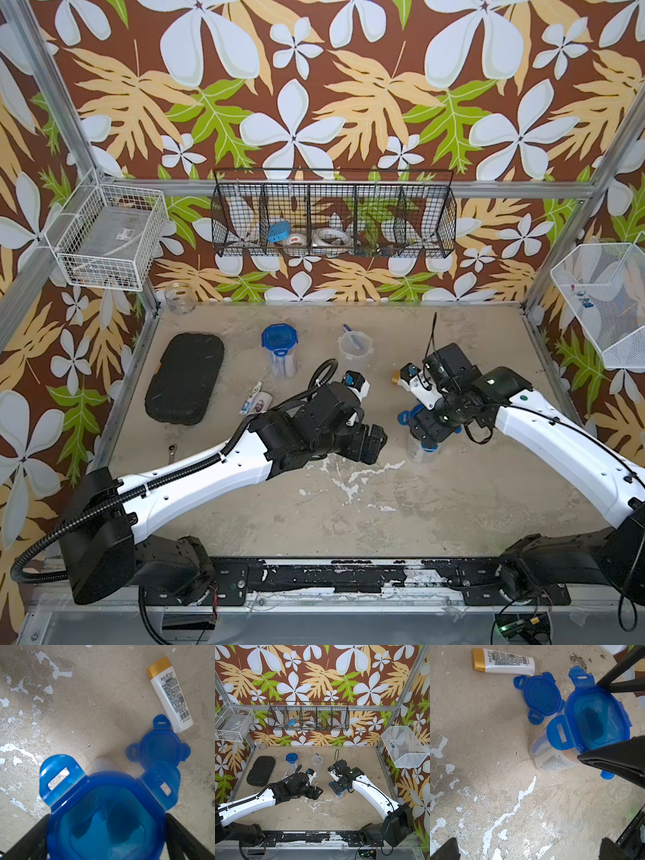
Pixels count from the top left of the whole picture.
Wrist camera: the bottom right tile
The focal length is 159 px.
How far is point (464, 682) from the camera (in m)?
0.283
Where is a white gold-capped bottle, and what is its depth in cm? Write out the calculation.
Location: (502, 664)
Edge pixels: (472, 658), (534, 668)
Apparent span = √((534 - 472)² + (668 - 658)²) = 63 px
Real span ≈ 11.8 cm
Depth = focal length · real span / apparent span = 159 · 11.8 / 63 = 29.8 cm
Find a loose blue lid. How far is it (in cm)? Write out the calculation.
Location: (539, 696)
Edge pixels: (532, 676), (548, 716)
Apparent span = √((548 - 532)² + (716 - 676)²) = 43 px
Real span ≈ 8.7 cm
Depth = focal length · real span / apparent span = 159 · 8.7 / 43 = 32.2 cm
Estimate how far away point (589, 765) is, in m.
0.172
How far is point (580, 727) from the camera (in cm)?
16.7
